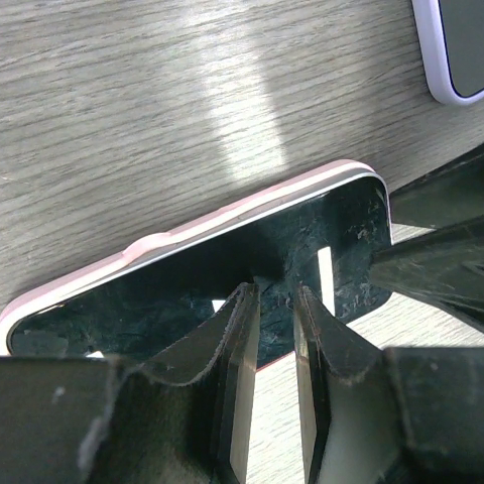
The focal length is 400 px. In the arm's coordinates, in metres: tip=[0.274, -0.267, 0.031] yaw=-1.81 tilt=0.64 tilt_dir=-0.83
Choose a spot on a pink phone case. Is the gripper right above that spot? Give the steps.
Pink phone case: at (49, 294)
Going straight down, the gripper lands at: (265, 283)
Offset right in the picture ≈ -0.074 m
Offset up in the picture ≈ 0.009 m, ignoring height (the point only appears below the landing spot because of the viewpoint)
Picture right, in the arm's axes = (cos(yaw), sin(yaw)) = (cos(-1.81), sin(-1.81)) = (-0.237, -0.972)
Picture up, in the arm's axes = (-sin(yaw), cos(yaw)) = (0.972, -0.237)
Move = offset right × picture right + offset up × picture up = -0.074 × (-0.237, -0.972) + 0.009 × (0.972, -0.237) = (0.026, 0.070) m
New position = tip + move = (0.274, -0.267) + (0.026, 0.070) = (0.300, -0.197) m
Distance to move = √(0.026² + 0.070²) = 0.075 m
Lined up (within 0.02 m)? 0.075 ≥ 0.02, so no
